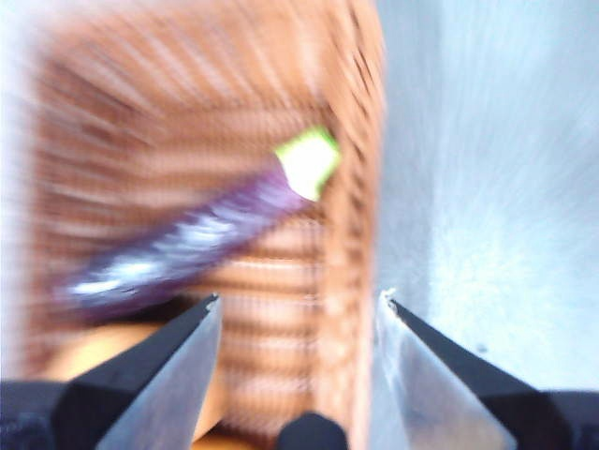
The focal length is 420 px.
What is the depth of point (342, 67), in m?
0.172
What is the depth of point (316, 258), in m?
0.231
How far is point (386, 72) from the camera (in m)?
0.227
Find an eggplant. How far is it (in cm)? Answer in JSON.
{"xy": [188, 244], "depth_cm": 21.2}
